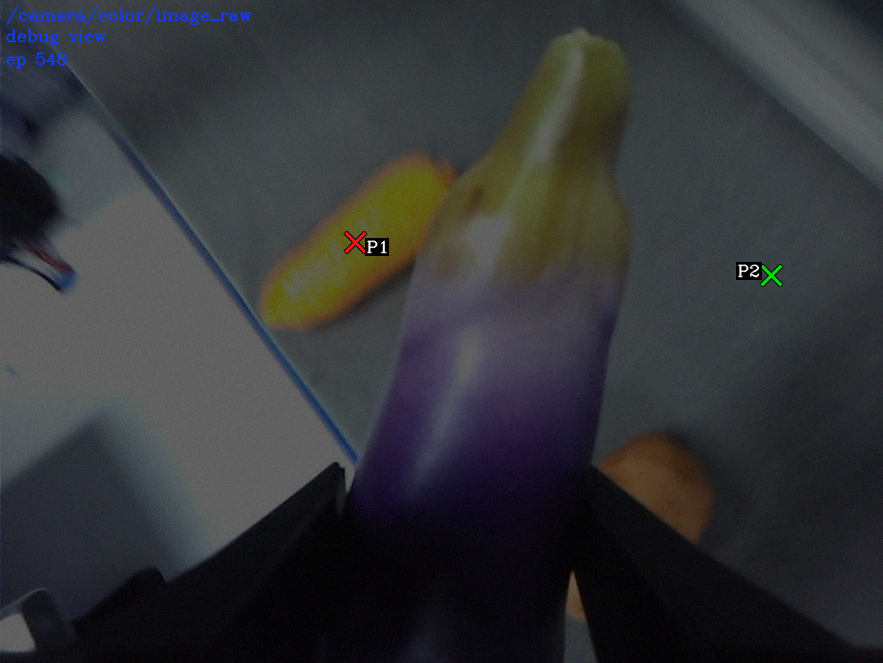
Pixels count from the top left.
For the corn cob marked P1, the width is 2in.
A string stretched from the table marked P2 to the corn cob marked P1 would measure 9in.
